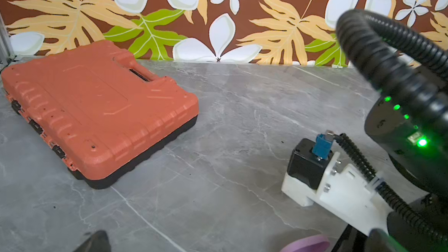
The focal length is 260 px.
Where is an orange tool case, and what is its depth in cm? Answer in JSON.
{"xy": [105, 111], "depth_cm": 36.6}
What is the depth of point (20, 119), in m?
0.41
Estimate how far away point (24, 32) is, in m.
0.55
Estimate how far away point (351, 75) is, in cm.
68.6
